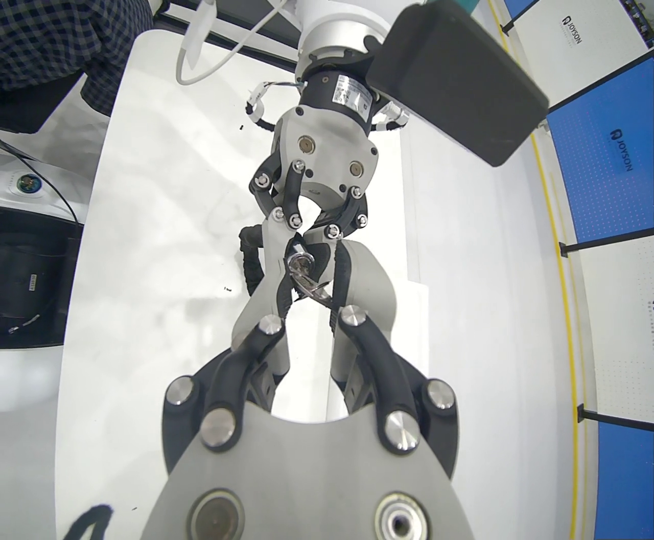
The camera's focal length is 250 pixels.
How far back from the lens is the lock @ <298, 263>?
a: 162 millimetres
b: 112 millimetres
=> a
Estimate how far from the lens point <328, 107> is.
a: 309 millimetres
b: 161 millimetres
=> b
what is distance between the lock @ <298, 263> and point <328, 107>
a: 107 millimetres
b: 65 millimetres
c: 176 millimetres
=> a
